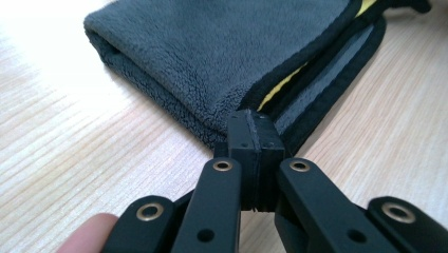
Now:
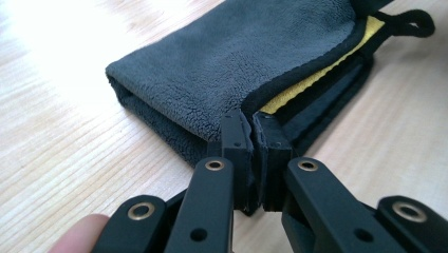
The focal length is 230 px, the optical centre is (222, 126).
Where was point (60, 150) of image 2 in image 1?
[34, 114]
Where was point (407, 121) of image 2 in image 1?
[427, 91]
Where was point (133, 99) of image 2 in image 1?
[121, 58]
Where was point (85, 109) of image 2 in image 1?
[63, 68]
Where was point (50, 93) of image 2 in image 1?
[18, 49]
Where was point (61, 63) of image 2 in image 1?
[32, 16]
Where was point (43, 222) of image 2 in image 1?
[14, 198]
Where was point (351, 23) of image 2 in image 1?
out of view
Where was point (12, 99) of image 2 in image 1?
out of view
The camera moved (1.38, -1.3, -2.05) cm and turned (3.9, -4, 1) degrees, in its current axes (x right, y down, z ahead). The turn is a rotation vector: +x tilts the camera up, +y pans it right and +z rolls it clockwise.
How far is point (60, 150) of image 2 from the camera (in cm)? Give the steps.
In image 1: (34, 114)
Lens distortion: small
Corrected for the turn = (34, 114) rotated by (-3.9, 4, -1) degrees = (59, 133)
Parallax in y = 133 - 150 = -17 px
Pixels from centre = 133 - 126 = 7 px
Depth = (focal length * move down - pixels from centre * move ahead) / parallax = (230 * (-1.3) - 7 * (-2.05)) / (-17) = (-299 - (-14.35)) / (-17) = -284.65 / (-17) = 16.7 cm
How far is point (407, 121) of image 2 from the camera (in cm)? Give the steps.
In image 1: (427, 91)
Lens distortion: small
Corrected for the turn = (427, 91) rotated by (-3.9, 4, -1) degrees = (455, 101)
Parallax in x = 455 - 407 = 48 px
Pixels from centre = 455 - 222 = 233 px
Depth = (focal length * move right - pixels from centre * move ahead) / parallax = (230 * 1.38 - 233 * (-2.05)) / 48 = (317.4 - (-477.65)) / 48 = 795.05 / 48 = 16.6 cm
